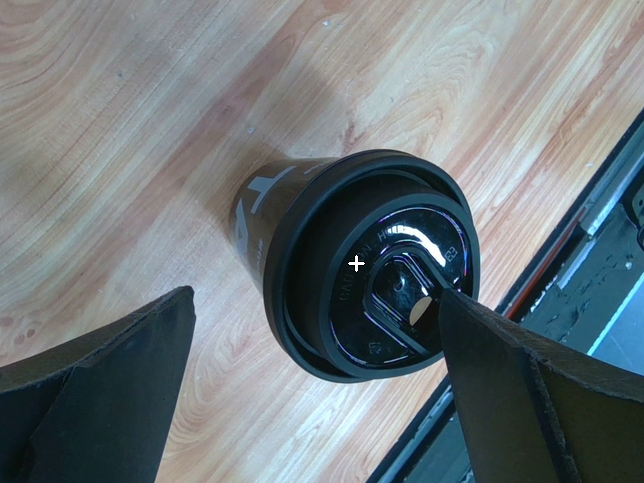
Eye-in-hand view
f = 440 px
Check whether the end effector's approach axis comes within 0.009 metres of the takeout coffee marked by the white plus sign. No
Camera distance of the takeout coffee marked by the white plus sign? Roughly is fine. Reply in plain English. Approximately 0.14 metres.
